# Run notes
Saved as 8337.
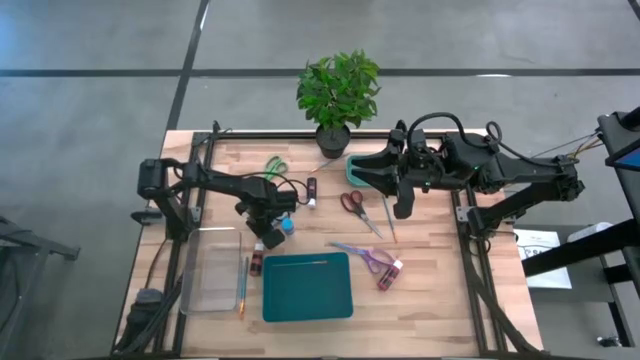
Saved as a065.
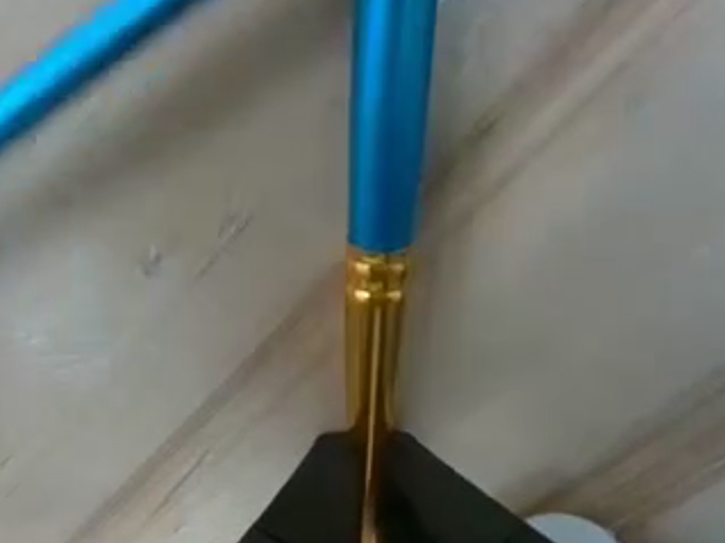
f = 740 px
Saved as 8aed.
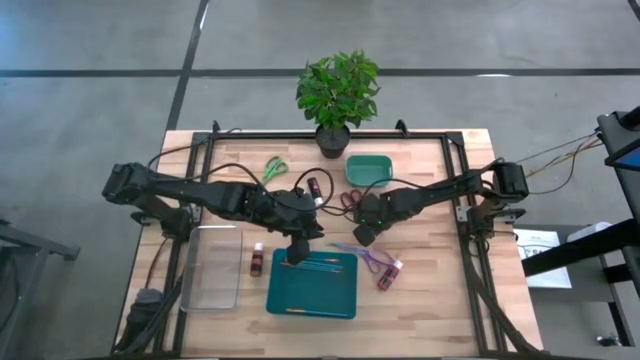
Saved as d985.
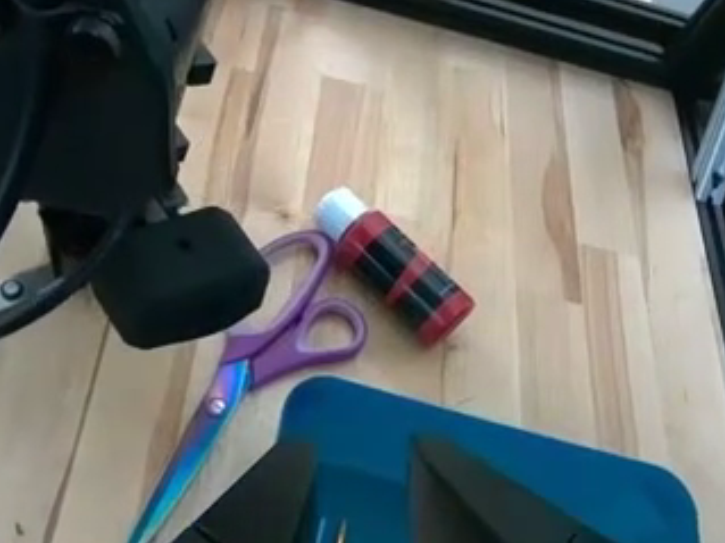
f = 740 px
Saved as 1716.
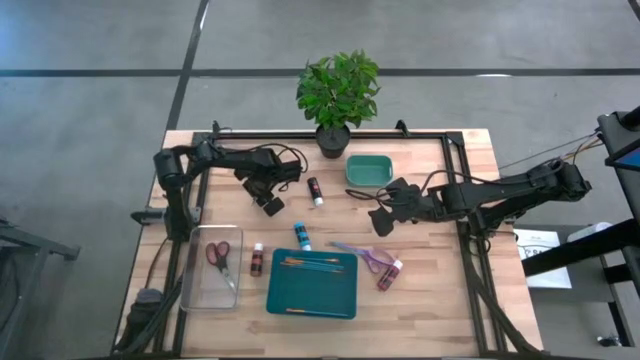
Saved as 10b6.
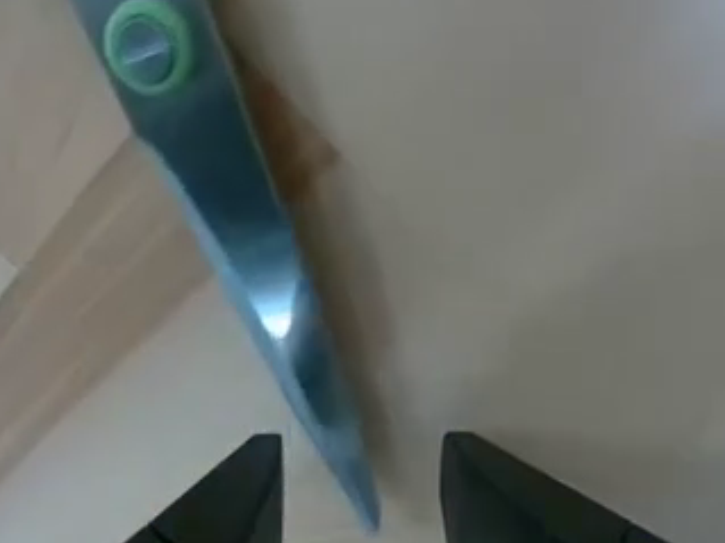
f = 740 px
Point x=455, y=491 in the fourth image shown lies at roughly 3.3 in from the camera.
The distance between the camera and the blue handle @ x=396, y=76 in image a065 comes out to 3.0 in.
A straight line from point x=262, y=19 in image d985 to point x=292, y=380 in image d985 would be 10.6 in long.
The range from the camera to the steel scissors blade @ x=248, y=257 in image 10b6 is 3.7 in.
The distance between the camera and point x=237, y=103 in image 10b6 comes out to 3.4 in.
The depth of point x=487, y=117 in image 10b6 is 3.4 in.
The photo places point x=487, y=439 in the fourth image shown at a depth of 12.6 in.
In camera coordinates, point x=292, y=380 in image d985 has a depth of 14.5 in.
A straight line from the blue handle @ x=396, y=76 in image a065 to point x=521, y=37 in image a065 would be 0.6 in long.
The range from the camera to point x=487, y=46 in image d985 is 22.3 in.
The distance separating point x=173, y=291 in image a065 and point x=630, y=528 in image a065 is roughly 3.5 in.
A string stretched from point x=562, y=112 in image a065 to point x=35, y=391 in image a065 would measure 2.9 in.
